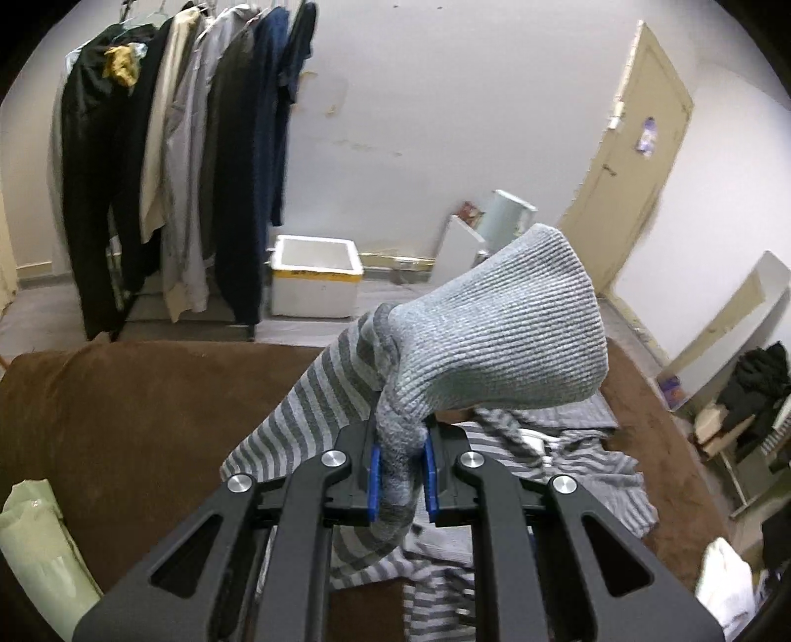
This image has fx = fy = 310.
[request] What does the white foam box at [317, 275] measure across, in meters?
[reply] My estimate is 0.306 m.
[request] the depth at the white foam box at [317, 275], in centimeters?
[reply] I'd say 99.0 cm.
